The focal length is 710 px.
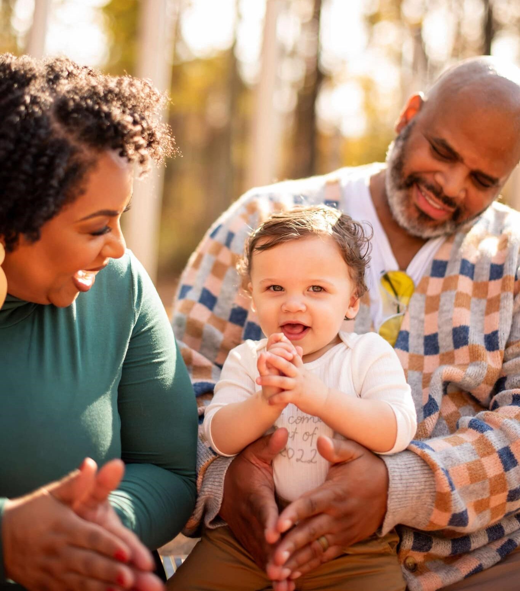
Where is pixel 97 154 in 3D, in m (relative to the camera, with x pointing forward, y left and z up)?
(1.56, 0.36, 0.31)

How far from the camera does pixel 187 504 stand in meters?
1.92

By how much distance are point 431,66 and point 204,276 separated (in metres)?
10.00

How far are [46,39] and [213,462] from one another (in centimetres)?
345

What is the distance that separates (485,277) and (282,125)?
11836 millimetres

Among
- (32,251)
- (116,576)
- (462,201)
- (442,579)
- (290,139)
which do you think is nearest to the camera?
(116,576)

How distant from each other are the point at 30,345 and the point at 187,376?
51cm

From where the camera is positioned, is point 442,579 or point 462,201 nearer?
point 442,579

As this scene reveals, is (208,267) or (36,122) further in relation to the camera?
(208,267)

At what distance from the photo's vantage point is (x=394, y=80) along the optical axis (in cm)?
1434

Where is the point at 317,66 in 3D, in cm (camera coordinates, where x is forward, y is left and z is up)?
(1063, -87, 343)

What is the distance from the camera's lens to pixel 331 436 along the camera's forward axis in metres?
1.87

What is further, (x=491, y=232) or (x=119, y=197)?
(x=491, y=232)

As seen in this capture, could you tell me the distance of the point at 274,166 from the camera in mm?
7945

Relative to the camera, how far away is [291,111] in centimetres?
1338

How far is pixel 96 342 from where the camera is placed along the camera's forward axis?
5.89 feet

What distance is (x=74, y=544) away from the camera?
52.3 inches

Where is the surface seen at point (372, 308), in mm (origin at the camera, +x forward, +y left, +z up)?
(2568, -406, -48)

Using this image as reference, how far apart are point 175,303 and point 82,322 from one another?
3.32ft

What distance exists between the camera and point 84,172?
1.54m

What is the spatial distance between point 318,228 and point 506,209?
3.78 feet

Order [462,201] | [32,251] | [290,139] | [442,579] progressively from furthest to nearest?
[290,139] → [462,201] → [442,579] → [32,251]

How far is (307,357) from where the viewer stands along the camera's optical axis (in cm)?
201
